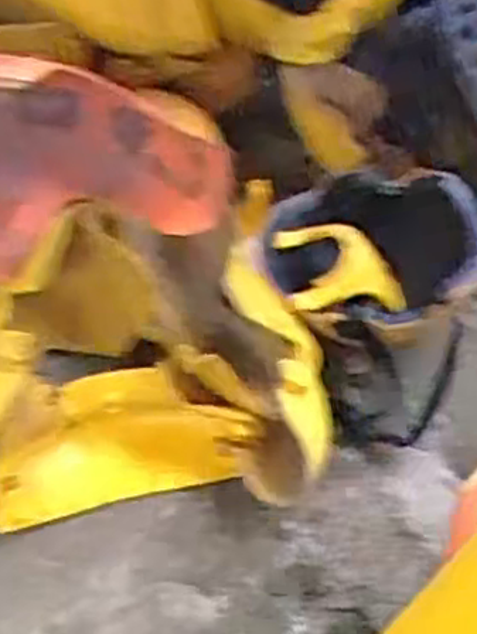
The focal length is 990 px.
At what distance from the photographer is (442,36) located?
1288mm

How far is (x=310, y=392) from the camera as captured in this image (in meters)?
1.114

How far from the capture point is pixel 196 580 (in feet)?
3.679

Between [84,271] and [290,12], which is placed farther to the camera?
[290,12]

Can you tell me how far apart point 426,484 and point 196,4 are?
25.18 inches

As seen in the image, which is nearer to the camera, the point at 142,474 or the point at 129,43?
the point at 142,474

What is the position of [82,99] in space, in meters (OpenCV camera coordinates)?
(-0.174, -0.240, 1.123)

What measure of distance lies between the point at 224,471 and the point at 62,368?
0.857 ft

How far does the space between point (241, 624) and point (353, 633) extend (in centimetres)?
12.6

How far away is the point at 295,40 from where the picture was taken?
4.371ft

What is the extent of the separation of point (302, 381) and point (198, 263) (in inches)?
7.61

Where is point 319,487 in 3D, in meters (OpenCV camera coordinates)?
(0.096, 0.202, 1.169)

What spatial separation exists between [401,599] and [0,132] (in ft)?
2.312

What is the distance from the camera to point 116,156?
1.192m

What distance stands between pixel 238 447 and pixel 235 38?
0.533 metres

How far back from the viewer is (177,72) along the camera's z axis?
4.427 feet

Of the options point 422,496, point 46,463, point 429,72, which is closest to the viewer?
point 46,463

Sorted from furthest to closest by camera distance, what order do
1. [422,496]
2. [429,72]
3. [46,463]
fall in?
[429,72] > [422,496] > [46,463]

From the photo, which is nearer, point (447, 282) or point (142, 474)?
point (142, 474)

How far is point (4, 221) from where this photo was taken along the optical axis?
1.120 meters

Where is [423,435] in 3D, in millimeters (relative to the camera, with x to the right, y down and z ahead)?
(228, 146, 1225)

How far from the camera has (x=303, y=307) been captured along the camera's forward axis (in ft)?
3.978

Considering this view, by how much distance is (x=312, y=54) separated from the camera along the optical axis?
134.9cm
